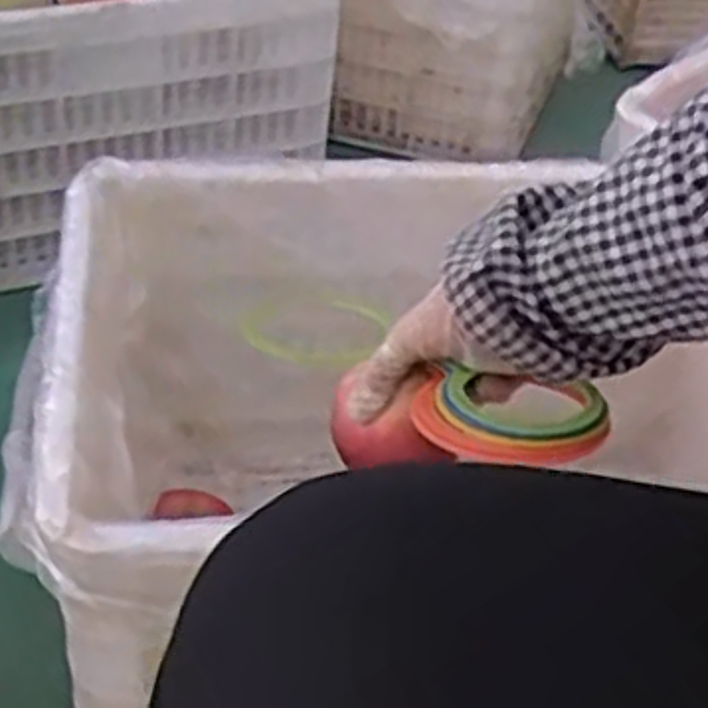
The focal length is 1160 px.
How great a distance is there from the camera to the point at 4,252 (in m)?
1.106

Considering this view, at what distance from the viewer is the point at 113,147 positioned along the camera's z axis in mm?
1094

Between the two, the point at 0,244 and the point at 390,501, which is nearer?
the point at 390,501

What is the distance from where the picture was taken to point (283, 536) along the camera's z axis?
356 mm

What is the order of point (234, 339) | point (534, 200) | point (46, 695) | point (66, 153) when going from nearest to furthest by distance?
point (534, 200), point (46, 695), point (234, 339), point (66, 153)

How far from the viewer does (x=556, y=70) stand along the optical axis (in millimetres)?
1558

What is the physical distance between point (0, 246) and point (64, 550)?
0.637m

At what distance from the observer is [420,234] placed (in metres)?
0.847

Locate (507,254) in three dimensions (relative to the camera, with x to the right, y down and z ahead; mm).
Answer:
(77, -50, 592)

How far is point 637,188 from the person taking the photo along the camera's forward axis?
1.745 feet

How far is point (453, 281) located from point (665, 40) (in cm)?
115.6

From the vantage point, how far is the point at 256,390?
914mm

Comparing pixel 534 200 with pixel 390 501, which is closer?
pixel 390 501

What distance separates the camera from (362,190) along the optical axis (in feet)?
2.639

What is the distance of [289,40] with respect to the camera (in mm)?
1110

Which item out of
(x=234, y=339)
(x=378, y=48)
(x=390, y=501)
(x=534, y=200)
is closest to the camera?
(x=390, y=501)

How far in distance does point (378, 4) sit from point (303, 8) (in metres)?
0.234

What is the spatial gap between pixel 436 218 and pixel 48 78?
15.49 inches

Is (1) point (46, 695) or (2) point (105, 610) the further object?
(1) point (46, 695)

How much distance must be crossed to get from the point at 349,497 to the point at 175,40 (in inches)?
30.86

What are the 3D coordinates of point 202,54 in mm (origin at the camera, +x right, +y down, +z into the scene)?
(-141, -279, 1077)

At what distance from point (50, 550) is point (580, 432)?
27.3 cm

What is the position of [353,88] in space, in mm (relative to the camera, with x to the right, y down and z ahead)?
(-2, -314, 1374)
